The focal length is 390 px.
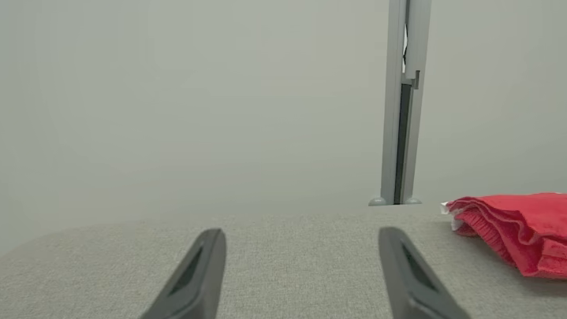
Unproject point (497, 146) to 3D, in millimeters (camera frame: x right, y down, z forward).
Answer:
(444, -28, 783)

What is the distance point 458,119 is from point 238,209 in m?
0.497

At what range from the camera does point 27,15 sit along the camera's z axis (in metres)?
0.745

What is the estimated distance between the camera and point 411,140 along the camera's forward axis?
0.793m

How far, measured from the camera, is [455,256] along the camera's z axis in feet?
1.152

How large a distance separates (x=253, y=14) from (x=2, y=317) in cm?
59.9

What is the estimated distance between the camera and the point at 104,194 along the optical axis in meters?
0.850

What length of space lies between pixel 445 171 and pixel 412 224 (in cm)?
42.9

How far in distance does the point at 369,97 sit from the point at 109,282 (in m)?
0.582

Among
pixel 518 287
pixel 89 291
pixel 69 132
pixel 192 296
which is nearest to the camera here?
pixel 192 296

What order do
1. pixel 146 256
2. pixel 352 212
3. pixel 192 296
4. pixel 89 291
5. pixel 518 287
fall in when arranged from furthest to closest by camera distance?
pixel 352 212 > pixel 146 256 > pixel 89 291 > pixel 518 287 > pixel 192 296

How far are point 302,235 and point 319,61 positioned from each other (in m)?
0.432

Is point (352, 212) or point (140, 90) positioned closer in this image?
point (352, 212)

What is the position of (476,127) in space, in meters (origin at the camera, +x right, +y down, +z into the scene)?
(0.392, -0.066, 0.773)

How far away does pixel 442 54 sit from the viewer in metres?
0.738

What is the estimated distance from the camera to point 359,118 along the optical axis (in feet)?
2.585

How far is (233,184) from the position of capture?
0.837 meters

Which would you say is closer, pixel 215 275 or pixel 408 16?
pixel 215 275

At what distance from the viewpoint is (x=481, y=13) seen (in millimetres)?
713

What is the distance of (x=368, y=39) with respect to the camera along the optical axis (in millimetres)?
744

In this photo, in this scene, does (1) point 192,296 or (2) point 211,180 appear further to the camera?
(2) point 211,180

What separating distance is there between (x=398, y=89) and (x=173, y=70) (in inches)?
17.04

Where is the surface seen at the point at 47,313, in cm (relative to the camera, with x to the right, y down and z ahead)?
(-20.3, 13.3, 32.7)
